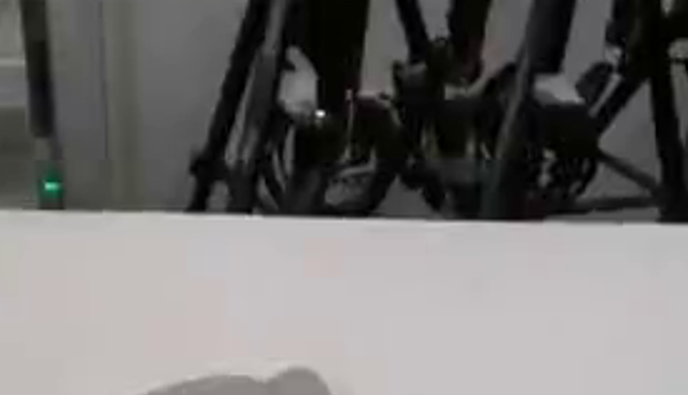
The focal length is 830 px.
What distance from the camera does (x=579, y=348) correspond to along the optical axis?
240mm

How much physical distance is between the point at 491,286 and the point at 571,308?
2.5 cm

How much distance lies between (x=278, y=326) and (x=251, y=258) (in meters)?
0.034

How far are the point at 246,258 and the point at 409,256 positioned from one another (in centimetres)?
5.3

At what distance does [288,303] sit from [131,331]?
0.047 meters

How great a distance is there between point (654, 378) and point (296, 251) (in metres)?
0.111

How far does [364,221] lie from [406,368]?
7.0 centimetres

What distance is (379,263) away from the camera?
26.6 cm

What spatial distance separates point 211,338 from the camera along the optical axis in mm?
224

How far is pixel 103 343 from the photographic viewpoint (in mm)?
217

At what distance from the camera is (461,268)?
0.269m

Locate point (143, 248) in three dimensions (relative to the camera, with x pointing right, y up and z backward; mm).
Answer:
(-63, -16, -257)

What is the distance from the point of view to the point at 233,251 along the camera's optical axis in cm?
26.2

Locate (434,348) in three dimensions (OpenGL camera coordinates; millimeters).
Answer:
(25, -43, -232)

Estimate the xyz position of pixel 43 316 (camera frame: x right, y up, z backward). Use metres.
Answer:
(-0.084, -0.033, -0.223)

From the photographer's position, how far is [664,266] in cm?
28.4

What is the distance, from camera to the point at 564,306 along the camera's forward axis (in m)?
0.257

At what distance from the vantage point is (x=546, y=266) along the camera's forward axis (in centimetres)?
27.6
